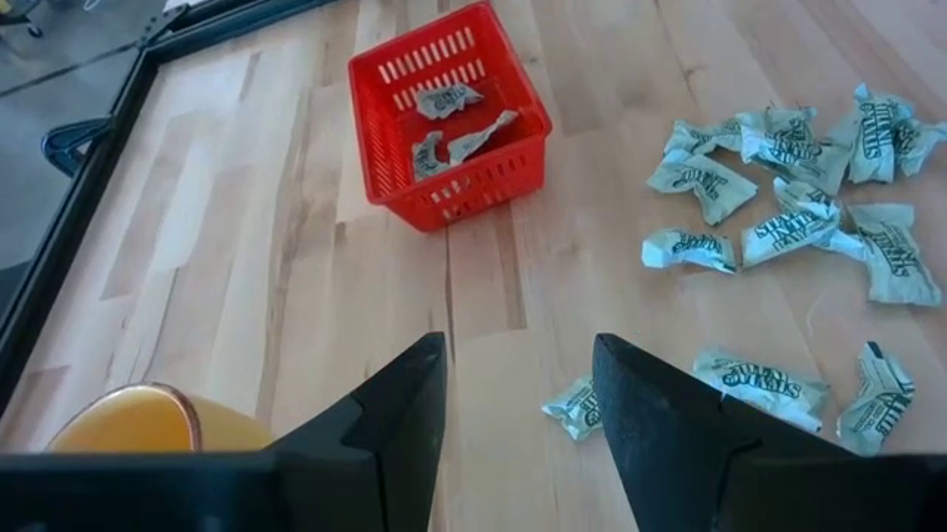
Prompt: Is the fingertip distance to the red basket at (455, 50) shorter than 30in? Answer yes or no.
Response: Yes.

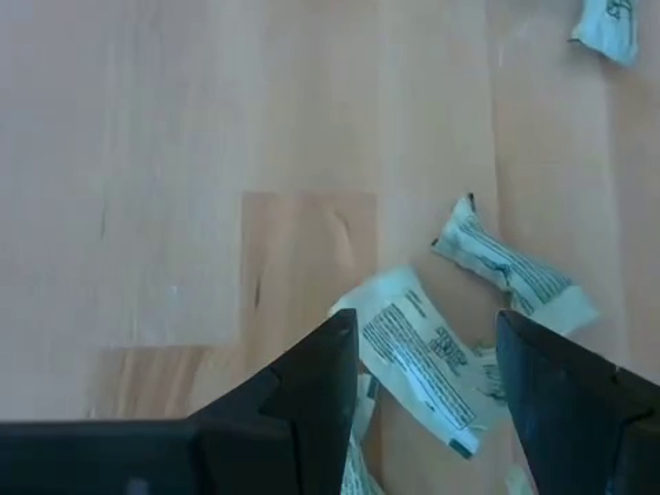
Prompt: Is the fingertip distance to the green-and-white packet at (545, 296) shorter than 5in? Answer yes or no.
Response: Yes.

